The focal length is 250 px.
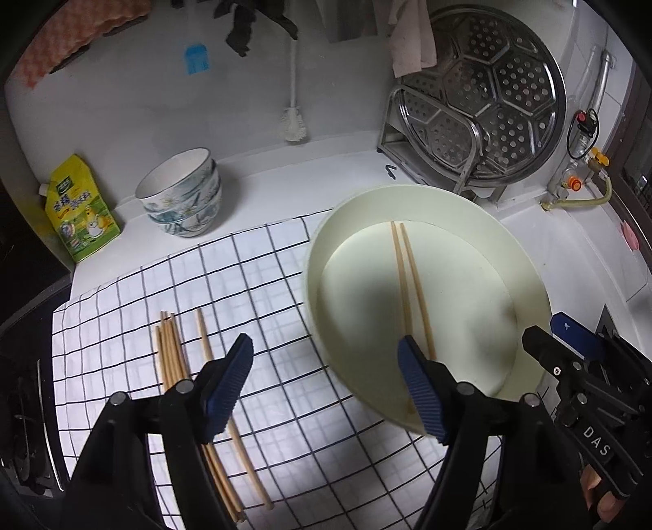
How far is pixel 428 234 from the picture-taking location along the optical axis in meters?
0.318

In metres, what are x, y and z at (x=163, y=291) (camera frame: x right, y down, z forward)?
(-0.207, 0.023, 0.270)

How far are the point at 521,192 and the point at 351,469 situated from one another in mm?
557

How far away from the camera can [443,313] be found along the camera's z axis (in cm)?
25.7

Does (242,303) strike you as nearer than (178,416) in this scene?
No

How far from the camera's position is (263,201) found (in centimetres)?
37.5

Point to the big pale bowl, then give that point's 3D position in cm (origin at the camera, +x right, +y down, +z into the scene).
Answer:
(526, 261), at (25.7, -1.5, 24.3)

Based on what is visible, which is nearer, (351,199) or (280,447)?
(280,447)

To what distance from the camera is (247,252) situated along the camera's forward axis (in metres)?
0.304

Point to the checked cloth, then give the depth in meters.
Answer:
(285, 285), 0.292 meters

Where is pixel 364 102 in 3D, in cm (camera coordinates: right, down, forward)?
(7.3, -32.2, 38.5)

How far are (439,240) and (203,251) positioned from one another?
0.314 m

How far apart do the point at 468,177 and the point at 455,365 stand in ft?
0.884

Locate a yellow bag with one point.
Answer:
(82, 212)

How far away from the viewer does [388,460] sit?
190 mm

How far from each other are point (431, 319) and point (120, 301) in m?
0.394

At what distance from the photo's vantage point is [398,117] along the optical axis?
0.388 m

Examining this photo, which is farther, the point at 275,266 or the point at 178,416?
the point at 275,266

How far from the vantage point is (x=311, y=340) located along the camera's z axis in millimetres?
259

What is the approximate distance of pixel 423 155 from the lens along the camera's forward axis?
1.234ft
